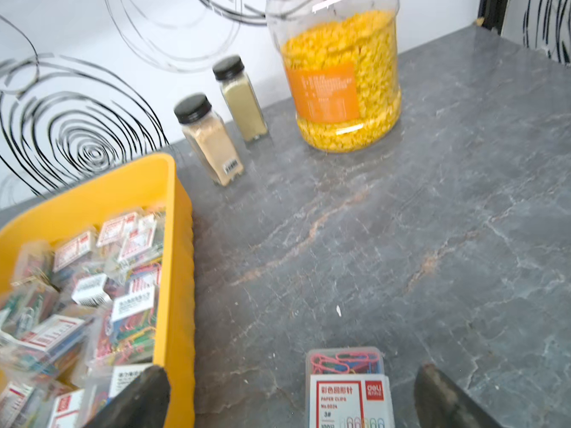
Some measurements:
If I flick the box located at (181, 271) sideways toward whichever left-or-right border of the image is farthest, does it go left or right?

Right

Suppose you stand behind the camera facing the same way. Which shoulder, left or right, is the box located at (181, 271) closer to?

Left

